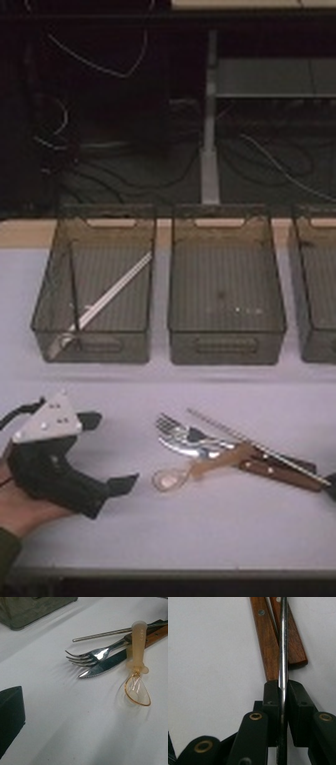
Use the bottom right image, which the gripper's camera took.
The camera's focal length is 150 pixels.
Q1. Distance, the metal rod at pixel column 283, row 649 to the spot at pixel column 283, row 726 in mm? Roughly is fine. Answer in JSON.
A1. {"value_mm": 48}

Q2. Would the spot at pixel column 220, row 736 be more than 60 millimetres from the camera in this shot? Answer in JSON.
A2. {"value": true}

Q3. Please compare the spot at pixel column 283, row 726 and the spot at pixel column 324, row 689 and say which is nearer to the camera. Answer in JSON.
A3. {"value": "spot at pixel column 283, row 726"}

